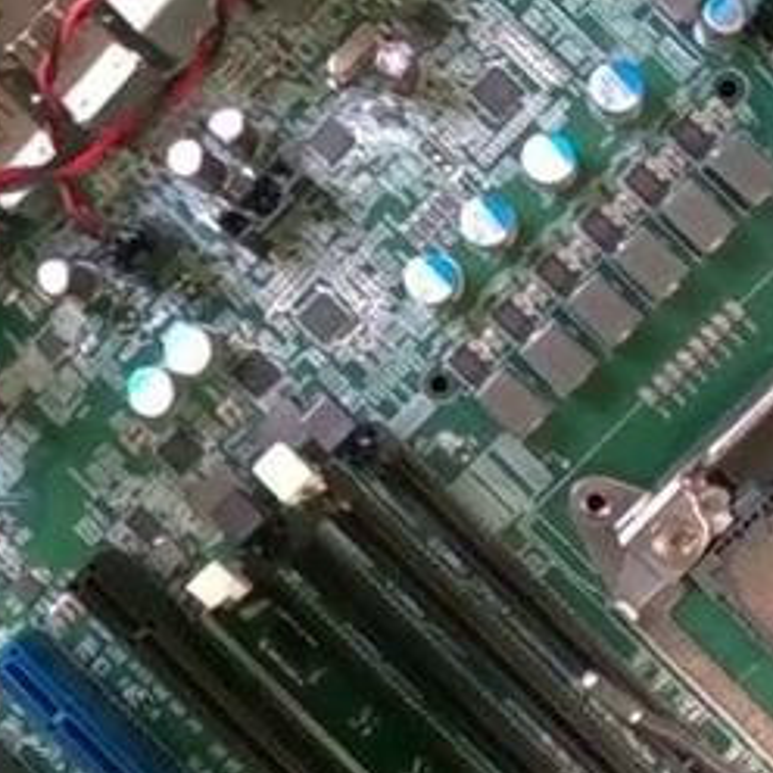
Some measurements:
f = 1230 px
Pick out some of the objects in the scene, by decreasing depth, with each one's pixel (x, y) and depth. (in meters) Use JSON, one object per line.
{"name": "cylindrical capacitor", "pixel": [151, 391], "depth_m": 0.201}
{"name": "cylindrical capacitor", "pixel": [434, 278], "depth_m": 0.195}
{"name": "cylindrical capacitor", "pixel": [487, 222], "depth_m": 0.194}
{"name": "cylindrical capacitor", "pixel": [188, 160], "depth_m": 0.194}
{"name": "cylindrical capacitor", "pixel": [232, 129], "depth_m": 0.193}
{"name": "cylindrical capacitor", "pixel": [550, 163], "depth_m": 0.192}
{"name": "cylindrical capacitor", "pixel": [615, 88], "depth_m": 0.190}

